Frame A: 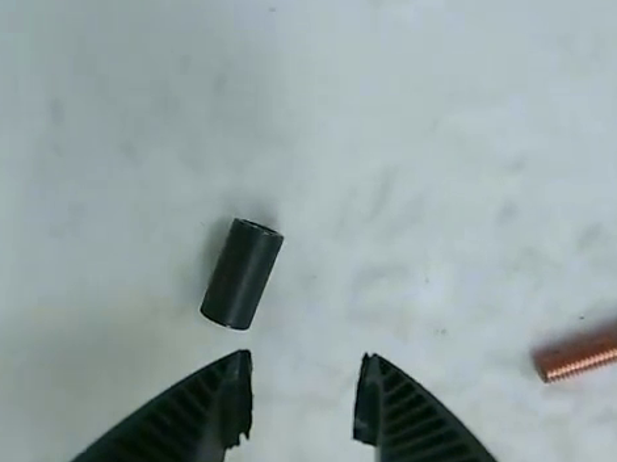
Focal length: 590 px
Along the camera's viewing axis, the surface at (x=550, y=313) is 19 centimeters out.
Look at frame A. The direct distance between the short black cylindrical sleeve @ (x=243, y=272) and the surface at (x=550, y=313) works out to 10 centimeters.
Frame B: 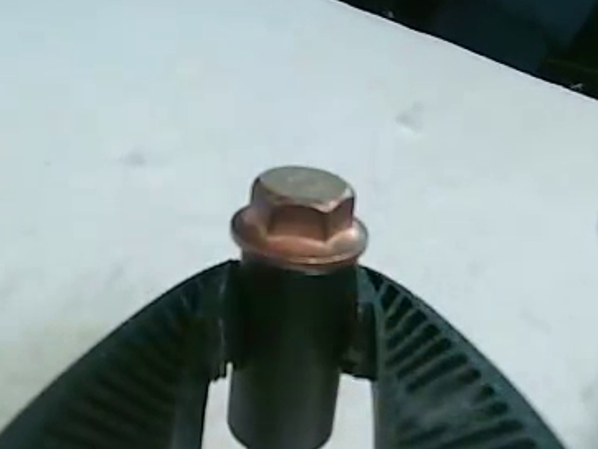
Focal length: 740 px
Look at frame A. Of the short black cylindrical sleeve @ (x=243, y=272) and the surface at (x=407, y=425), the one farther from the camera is the short black cylindrical sleeve @ (x=243, y=272).
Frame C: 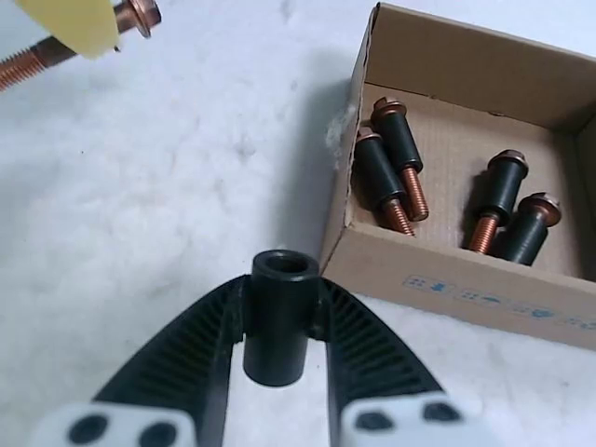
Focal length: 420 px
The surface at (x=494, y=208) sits 21 centimeters from the camera.
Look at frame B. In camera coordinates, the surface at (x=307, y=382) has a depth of 13 centimeters.
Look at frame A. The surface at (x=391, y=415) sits 11 centimeters from the camera.
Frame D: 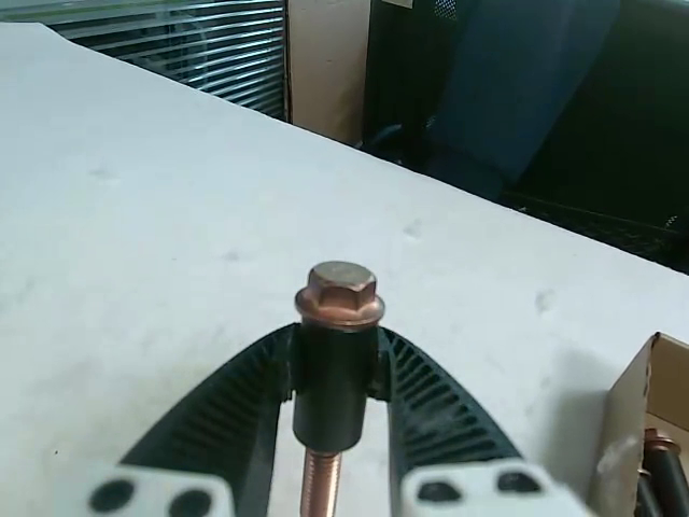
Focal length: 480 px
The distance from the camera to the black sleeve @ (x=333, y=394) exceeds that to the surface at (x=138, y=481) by 5 centimeters.
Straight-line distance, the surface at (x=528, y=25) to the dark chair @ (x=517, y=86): 5 centimeters.
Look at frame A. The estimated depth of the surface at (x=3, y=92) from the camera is 20 centimeters.
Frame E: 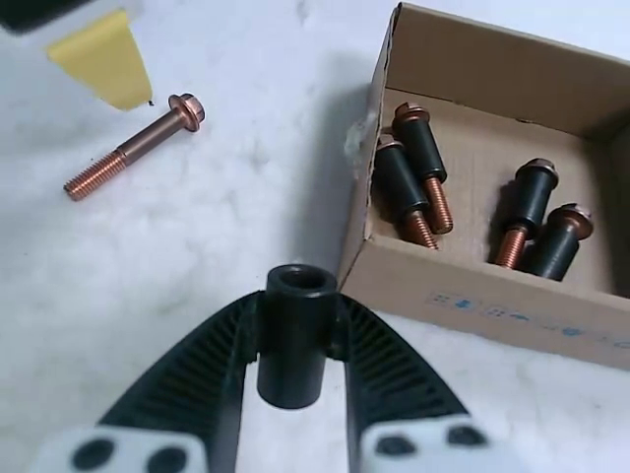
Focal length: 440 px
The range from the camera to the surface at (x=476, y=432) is 8 centimeters.
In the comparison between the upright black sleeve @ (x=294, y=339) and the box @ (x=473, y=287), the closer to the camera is the upright black sleeve.
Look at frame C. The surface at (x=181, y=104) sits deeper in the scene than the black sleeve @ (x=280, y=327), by 11 centimeters.
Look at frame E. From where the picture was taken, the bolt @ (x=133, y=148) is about 20 centimeters away.
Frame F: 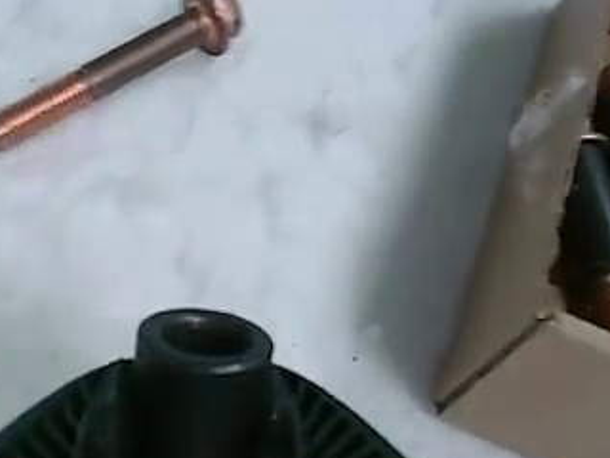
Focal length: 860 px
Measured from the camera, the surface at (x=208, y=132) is 23 centimeters away.
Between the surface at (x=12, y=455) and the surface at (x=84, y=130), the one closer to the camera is the surface at (x=12, y=455).
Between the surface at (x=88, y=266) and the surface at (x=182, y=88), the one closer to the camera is the surface at (x=88, y=266).
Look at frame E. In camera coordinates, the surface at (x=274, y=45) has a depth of 26 centimeters.
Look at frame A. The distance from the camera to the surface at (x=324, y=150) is 20 centimeters.
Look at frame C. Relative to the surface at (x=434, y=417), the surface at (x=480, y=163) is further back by 16 centimeters.
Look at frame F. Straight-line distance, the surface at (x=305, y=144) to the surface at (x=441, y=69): 5 centimeters.
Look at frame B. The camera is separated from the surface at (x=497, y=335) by 28 centimeters.
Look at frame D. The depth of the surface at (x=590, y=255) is 41 centimeters.
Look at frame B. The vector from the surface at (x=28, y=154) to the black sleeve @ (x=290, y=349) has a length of 23 centimeters.
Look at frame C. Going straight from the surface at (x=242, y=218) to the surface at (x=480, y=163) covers 14 centimeters.
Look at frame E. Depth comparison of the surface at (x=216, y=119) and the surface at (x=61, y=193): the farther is the surface at (x=216, y=119).
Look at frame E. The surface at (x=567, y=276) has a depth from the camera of 21 centimeters.
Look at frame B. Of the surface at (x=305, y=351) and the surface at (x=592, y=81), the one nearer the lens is the surface at (x=305, y=351).
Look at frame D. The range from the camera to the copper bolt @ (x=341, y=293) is 12 centimeters.
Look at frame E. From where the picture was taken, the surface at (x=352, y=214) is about 20 centimeters away.
